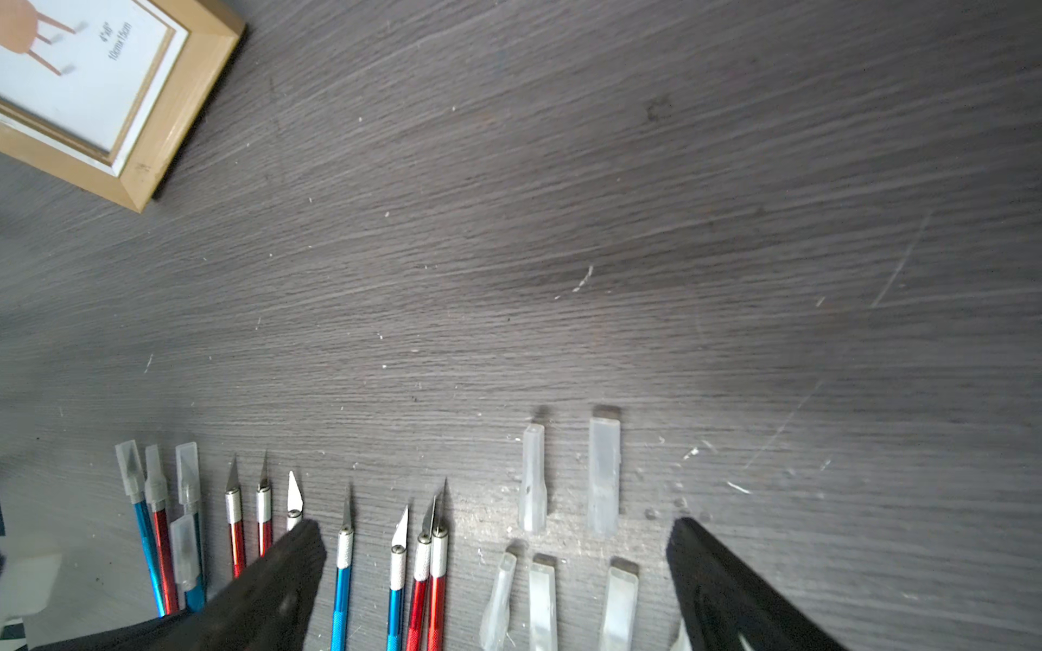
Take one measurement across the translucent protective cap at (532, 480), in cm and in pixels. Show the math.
True size ≈ 4.7 cm
Endpoints: (532, 423), (532, 533)
Size in pixels = 533 − 423 = 110 px
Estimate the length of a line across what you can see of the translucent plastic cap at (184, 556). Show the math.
True size ≈ 5.3 cm
Endpoints: (180, 517), (189, 590)
Size in pixels = √((189 − 180)² + (590 − 517)²) = 74 px
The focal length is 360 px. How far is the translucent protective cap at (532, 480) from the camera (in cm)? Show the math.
Depth = focal length × true size / size in pixels = 360 × 4.7 / 110 = 15.4 cm
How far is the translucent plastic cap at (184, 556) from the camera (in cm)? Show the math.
Depth = focal length × true size / size in pixels = 360 × 5.3 / 74 = 25.8 cm
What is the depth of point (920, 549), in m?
0.111
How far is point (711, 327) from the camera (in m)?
0.130
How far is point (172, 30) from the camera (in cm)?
19.1
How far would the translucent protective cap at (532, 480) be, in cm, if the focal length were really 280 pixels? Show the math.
Depth = focal length × true size / size in pixels = 280 × 4.7 / 110 = 12.0 cm
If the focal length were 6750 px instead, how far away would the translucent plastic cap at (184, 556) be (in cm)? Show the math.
Depth = focal length × true size / size in pixels = 6750 × 5.3 / 74 = 483.4 cm
